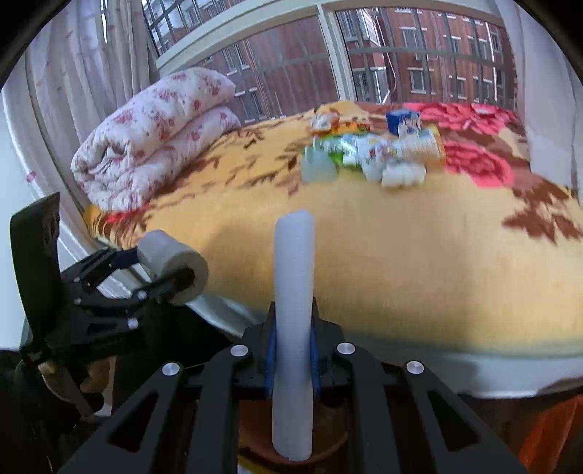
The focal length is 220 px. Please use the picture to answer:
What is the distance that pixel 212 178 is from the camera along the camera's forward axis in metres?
0.490

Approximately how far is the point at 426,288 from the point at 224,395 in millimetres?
169

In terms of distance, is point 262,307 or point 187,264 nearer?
point 187,264

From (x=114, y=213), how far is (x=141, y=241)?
1.701 feet

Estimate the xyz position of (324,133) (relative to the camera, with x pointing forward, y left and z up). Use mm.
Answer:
(460, -70, 275)

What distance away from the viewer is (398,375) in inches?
2.74

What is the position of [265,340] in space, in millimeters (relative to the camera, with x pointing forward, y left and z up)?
(92, 12, -38)

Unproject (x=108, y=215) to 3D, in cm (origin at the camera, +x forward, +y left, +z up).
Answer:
(51.4, 58.1, 11.8)

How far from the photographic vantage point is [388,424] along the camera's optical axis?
4.5cm

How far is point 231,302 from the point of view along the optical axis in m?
0.262

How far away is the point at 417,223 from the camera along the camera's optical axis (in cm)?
21.5

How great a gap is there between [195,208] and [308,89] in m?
0.718

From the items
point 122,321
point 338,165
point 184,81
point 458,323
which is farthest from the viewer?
point 184,81

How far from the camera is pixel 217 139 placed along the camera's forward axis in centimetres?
69.0

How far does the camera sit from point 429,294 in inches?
6.21

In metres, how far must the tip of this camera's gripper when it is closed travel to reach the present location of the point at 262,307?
0.114

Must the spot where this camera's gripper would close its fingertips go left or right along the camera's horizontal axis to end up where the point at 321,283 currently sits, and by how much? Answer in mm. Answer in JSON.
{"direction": "right", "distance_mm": 24}

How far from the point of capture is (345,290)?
18.8cm

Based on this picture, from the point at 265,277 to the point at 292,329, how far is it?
126mm

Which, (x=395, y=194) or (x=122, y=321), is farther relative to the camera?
(x=395, y=194)

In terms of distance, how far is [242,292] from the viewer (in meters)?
0.241

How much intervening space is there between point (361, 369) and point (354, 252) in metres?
0.145

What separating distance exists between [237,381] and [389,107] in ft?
2.553

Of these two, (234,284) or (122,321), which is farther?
(234,284)

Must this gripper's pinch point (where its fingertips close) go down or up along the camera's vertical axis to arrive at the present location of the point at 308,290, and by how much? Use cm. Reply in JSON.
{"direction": "up", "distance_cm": 1.9}

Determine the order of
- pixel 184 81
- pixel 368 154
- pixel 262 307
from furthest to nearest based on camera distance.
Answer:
pixel 184 81 → pixel 368 154 → pixel 262 307

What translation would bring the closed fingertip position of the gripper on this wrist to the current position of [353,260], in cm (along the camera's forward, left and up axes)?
(7.0, -5.4, 2.9)
